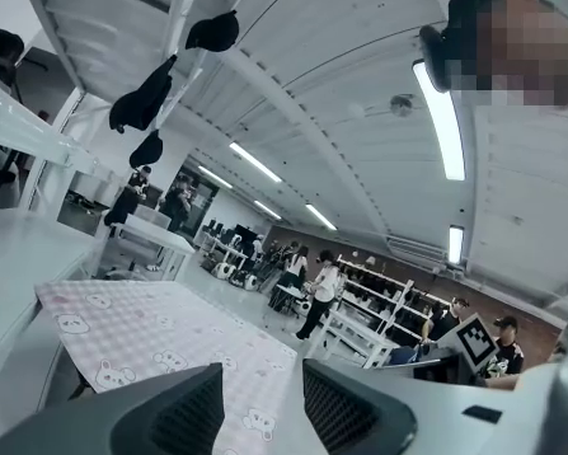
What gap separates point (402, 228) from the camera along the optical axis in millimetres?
3758

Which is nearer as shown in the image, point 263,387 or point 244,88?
point 263,387

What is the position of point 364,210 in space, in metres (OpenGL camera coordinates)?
(1.546, 0.357, -3.688)

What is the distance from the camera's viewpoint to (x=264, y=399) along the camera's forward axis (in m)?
0.37

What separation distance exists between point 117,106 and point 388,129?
2.49 meters

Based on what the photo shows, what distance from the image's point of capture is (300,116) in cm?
243.0

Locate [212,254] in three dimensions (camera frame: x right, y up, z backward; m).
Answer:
(-1.669, -0.616, -4.270)

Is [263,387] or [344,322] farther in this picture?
[344,322]

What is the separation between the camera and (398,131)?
2.02 m

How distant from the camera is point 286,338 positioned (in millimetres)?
2603

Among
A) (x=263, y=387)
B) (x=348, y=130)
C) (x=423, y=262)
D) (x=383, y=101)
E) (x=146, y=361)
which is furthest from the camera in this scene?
(x=423, y=262)

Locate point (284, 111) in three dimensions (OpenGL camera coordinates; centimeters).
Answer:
(2.7, 148.2, -234.1)

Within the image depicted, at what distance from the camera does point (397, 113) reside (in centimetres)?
141.1

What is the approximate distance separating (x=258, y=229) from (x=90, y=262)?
3914 millimetres

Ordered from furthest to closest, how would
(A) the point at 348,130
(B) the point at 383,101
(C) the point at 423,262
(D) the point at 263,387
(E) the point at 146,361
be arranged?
(C) the point at 423,262 → (A) the point at 348,130 → (B) the point at 383,101 → (D) the point at 263,387 → (E) the point at 146,361

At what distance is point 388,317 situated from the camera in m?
3.50

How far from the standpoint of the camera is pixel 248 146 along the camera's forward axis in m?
3.97

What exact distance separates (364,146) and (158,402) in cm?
298.4

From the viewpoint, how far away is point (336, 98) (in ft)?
6.72

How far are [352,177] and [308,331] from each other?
104.73 inches

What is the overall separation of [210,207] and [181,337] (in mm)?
4163

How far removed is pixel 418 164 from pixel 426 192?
1.834 feet

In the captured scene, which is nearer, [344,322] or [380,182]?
[344,322]
